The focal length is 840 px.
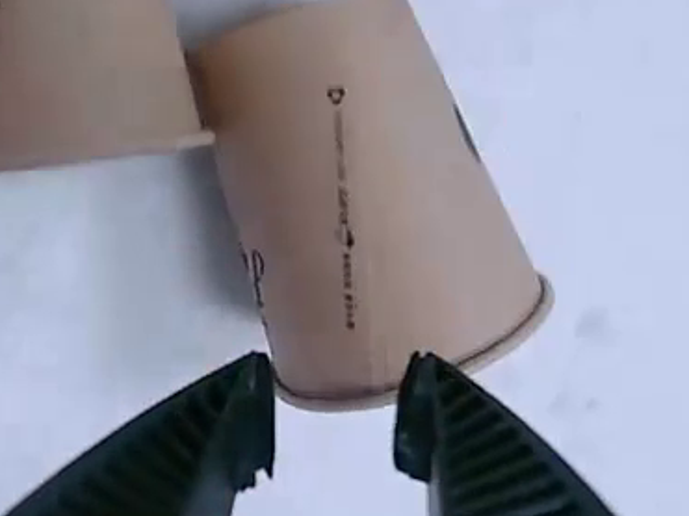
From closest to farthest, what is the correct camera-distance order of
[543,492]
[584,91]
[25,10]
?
[543,492] → [25,10] → [584,91]

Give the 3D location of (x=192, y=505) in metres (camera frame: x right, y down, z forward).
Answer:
(-0.018, 0.029, 0.099)

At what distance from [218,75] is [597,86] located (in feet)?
0.470

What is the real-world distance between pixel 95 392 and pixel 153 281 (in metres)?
0.034

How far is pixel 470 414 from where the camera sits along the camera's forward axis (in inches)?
4.55

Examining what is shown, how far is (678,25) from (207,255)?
0.178 meters

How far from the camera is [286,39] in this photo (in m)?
0.178

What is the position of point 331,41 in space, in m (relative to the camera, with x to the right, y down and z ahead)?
(-0.003, -0.046, 0.179)

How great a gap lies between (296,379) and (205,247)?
0.055 metres

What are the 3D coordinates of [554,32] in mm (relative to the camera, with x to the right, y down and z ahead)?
(66, -71, 265)

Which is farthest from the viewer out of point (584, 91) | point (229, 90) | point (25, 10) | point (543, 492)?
point (584, 91)

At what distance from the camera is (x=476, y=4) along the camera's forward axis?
252 millimetres

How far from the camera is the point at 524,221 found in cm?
27.6

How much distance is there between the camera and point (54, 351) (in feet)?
0.722

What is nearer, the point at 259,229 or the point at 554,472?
the point at 554,472

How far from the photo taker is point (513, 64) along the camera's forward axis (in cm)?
26.1

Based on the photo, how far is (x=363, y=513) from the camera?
273mm

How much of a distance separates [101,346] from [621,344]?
7.21 inches

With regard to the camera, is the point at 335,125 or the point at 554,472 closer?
the point at 554,472

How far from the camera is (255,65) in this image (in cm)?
18.1

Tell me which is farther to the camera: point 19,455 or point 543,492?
point 19,455

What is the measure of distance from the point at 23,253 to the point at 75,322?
0.90 inches

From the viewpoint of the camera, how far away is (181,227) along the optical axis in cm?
22.7
